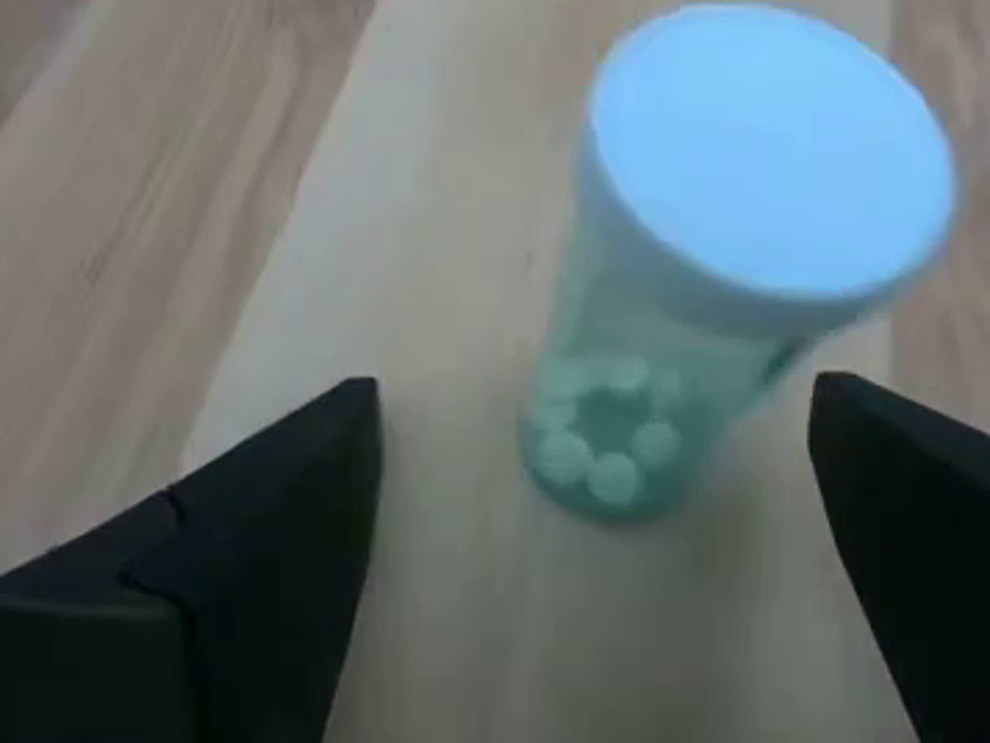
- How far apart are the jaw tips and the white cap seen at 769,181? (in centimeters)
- Looks like 5.6 cm.
